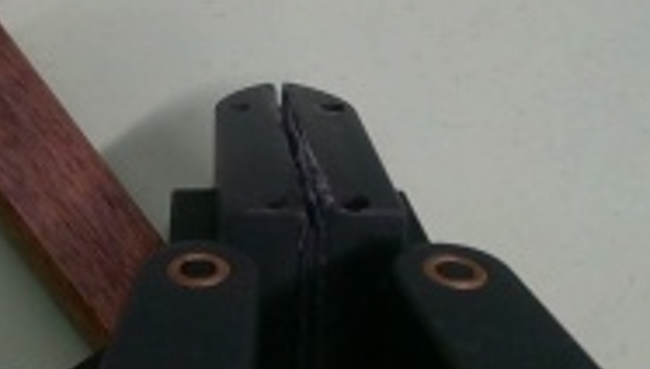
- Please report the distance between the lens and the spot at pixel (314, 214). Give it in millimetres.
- 80 millimetres
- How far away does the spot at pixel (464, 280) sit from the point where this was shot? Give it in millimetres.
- 74 millimetres
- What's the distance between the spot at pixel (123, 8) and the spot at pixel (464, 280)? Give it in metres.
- 0.072 metres
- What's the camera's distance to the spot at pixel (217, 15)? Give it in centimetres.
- 12.3 centimetres
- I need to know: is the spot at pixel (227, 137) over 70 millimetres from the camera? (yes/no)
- Yes
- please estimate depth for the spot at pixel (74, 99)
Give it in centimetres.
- 10.8 centimetres
